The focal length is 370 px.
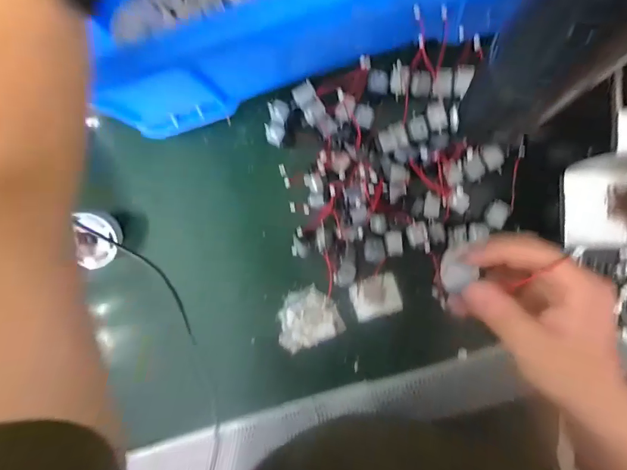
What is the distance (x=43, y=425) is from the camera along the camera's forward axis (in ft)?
0.56

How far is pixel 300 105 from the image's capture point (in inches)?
14.51

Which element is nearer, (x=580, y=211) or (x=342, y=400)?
(x=580, y=211)

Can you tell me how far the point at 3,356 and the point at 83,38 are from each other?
0.18 metres

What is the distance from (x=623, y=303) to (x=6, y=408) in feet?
1.38

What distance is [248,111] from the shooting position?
387mm

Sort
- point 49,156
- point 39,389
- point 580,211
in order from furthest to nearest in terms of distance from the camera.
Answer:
point 580,211
point 49,156
point 39,389

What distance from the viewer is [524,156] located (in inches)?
12.84

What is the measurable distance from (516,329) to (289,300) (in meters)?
0.23

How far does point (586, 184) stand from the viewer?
0.26m

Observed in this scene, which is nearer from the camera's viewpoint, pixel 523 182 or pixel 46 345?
pixel 46 345

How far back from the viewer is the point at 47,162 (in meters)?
0.22

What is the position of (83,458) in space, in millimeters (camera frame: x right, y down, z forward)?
(-112, 110, 191)

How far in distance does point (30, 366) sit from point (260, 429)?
0.23 metres

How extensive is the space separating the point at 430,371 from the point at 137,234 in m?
0.34

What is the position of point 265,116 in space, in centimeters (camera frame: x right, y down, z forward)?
(-4.7, -12.0, 37.9)

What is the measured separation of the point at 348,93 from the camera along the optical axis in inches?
13.85

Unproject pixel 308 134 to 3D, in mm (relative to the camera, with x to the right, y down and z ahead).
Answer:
(-3, -101, 376)

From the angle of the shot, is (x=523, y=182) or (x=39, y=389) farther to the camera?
(x=523, y=182)

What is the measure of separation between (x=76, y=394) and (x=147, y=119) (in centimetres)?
27.4

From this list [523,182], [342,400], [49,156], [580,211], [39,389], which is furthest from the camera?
[342,400]

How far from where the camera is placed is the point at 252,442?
0.36 meters

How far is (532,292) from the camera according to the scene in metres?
0.23
